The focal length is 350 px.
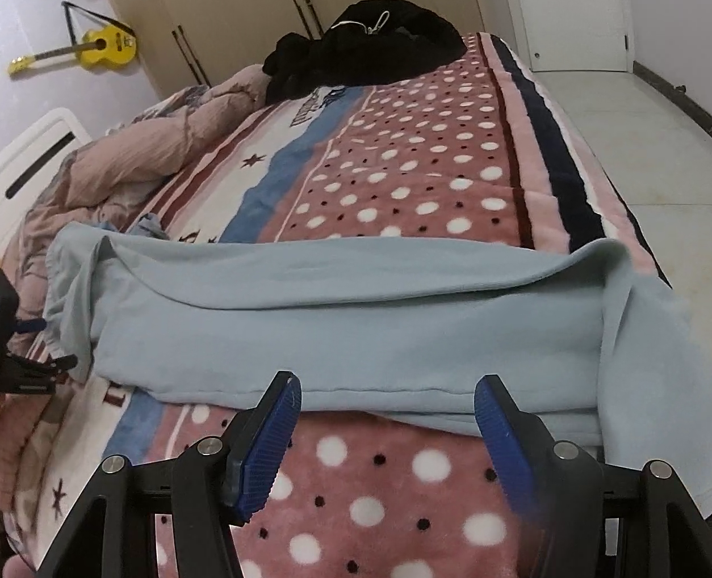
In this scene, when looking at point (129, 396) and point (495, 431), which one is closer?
point (495, 431)

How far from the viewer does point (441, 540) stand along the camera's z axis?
0.129m

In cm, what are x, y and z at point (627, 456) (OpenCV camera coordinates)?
(11.3, 7.2, 10.2)

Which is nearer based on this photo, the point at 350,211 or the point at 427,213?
the point at 427,213

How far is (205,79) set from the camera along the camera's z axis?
1.822 metres

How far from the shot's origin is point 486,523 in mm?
127

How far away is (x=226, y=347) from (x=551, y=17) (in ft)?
8.466

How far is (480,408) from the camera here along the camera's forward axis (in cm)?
10.5

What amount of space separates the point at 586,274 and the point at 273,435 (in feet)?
0.624

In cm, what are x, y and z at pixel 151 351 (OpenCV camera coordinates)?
(-19.9, 5.9, 29.4)

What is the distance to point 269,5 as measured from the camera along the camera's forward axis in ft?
4.573

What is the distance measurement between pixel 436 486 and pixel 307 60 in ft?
3.306

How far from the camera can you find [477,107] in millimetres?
429

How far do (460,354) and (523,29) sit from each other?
8.143 ft

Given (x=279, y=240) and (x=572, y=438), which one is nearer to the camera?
(x=572, y=438)

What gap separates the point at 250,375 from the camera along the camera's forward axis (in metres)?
0.233

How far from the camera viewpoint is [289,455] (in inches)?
7.62

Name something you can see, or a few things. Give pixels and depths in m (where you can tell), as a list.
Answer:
- tiled floor (676, 175)
- pants (335, 323): 0.237 m
